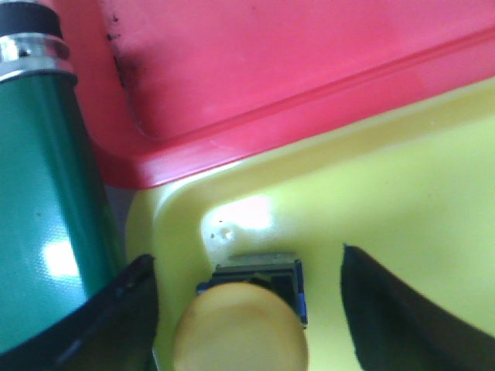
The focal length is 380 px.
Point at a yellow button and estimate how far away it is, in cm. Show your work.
Location: (237, 328)
Endpoints: (178, 326), (301, 326)
Apparent size = 301 − 178 = 123 px
Physical size ≈ 3.5 cm
Distance = focal length × physical size ÷ apparent size = 380 × 3.5 ÷ 123 = 10.8 cm
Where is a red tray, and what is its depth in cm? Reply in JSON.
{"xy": [227, 80], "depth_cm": 18.5}
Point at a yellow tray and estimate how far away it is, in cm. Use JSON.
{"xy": [397, 185], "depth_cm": 17.5}
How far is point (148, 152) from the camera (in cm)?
16.0
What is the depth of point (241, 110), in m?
0.183
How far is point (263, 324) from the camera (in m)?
0.103
